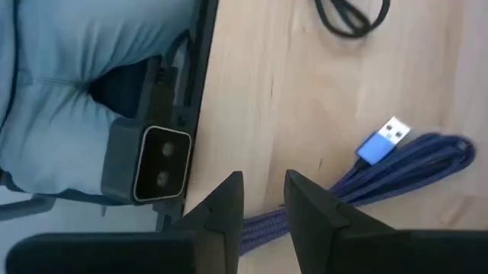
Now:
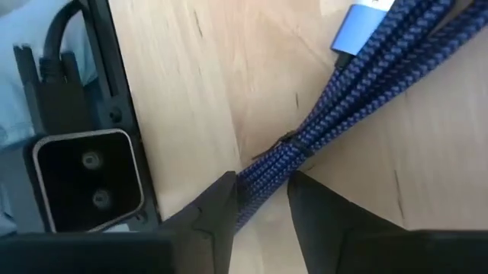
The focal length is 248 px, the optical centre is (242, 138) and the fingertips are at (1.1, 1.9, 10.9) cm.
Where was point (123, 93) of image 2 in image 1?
[195, 106]
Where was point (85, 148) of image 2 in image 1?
[168, 139]
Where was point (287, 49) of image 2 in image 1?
[326, 128]
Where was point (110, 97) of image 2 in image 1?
[185, 105]
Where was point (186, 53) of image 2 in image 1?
[255, 102]
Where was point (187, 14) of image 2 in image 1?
[267, 76]
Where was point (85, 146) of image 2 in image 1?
[166, 136]
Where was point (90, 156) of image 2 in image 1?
[167, 146]
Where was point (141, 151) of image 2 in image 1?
[190, 153]
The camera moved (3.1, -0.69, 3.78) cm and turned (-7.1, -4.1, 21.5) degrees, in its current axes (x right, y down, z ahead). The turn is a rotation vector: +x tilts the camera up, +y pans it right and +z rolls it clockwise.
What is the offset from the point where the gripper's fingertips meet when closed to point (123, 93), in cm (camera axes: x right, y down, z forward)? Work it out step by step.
Same point in image 1: (195, 106)
Lens distortion: small
With the camera's turn undone = (195, 106) rotated by (7.1, 4.1, -21.5) degrees = (198, 92)
Parallax in x = 198 - 123 = 75 px
Pixels from centre = 198 - 242 = -44 px
Depth = (focal length * move right - pixels from centre * move ahead) / parallax = (248 * 3.1 - (-44) * 3.78) / 75 = (768.8 - (-166.32)) / 75 = 935.12 / 75 = 12.5 cm
Right of the camera = (x - centre x) * depth / focal length = (123 - 242) * 12.5 / 248 = -6.0 cm
Down from the camera = (y - centre y) * depth / focal length = (93 - 138) * 12.5 / 248 = -2.3 cm
From the fingertips = (right, down, depth) - fingertips = (-6.0, -2.3, 12.5) - (1.1, 1.9, 10.9) = (-7.1, -4.2, 1.6) cm
Between the fingers? no
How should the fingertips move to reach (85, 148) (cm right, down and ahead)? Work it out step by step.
Same point in image 1: (168, 139)
Lens distortion: small
With the camera's turn undone = (168, 139) rotated by (7.1, 4.1, -21.5) degrees = (186, 133)
Parallax in x = 186 - 85 = 101 px
Pixels from centre = 186 - 242 = -56 px
Depth = (focal length * move right - pixels from centre * move ahead) / parallax = (248 * 3.1 - (-56) * 3.78) / 101 = (768.8 - (-211.68)) / 101 = 980.48 / 101 = 9.7 cm
Right of the camera = (x - centre x) * depth / focal length = (85 - 242) * 9.7 / 248 = -6.1 cm
Down from the camera = (y - centre y) * depth / focal length = (148 - 138) * 9.7 / 248 = 0.4 cm
From the fingertips = (right, down, depth) - fingertips = (-6.1, 0.4, 9.7) - (1.1, 1.9, 10.9) = (-7.2, -1.5, -1.2) cm
Between the fingers? no
